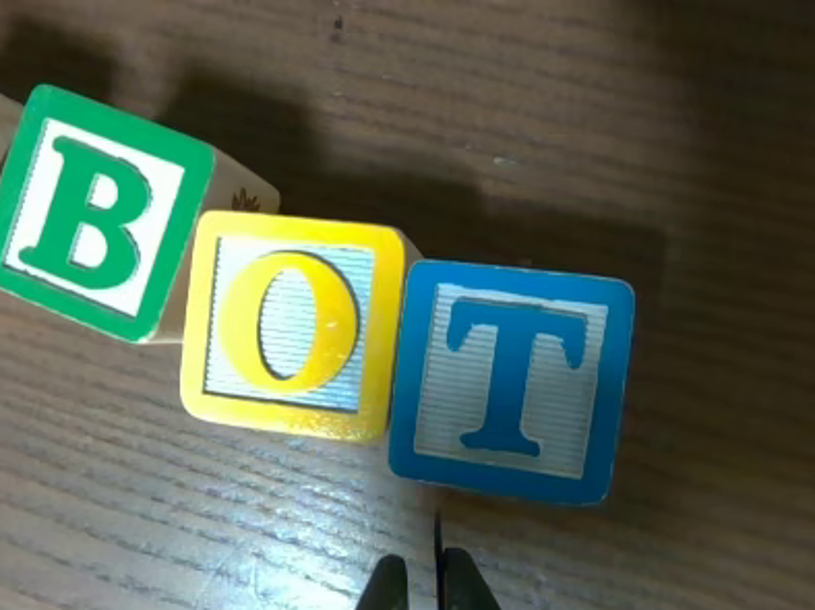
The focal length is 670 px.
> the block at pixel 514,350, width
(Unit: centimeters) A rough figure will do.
3 cm
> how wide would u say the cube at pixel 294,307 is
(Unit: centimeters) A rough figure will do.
3 cm
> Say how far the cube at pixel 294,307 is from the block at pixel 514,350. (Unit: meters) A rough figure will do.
0.03 m
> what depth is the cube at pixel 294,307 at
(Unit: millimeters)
93 mm
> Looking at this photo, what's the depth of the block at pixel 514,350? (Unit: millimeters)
89 mm
